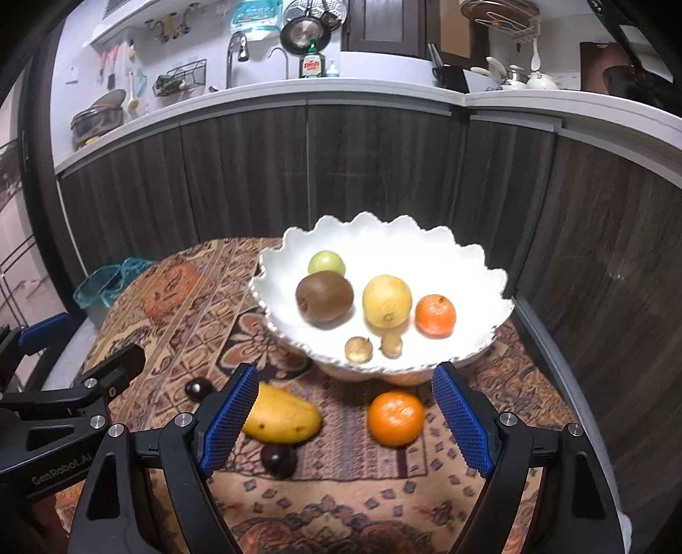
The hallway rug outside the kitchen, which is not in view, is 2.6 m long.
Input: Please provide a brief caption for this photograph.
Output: Robot gripper facing fruit in a kitchen
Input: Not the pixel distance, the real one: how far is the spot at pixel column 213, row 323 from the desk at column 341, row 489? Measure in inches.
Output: The distance is about 9.2 inches.
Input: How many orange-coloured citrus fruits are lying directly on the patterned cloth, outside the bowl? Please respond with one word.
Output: One
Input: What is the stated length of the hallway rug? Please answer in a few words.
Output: 2.6 m
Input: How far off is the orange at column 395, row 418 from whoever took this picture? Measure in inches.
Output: Estimated at 6.9 inches.
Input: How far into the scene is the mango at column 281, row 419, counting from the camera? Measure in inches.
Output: Approximately 6.8 inches.
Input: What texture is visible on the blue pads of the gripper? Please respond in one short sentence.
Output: The blue pads are covered with a fine grid of small raised bumps.
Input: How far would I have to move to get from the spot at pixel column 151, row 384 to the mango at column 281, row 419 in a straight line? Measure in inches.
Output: That's roughly 6.2 inches.
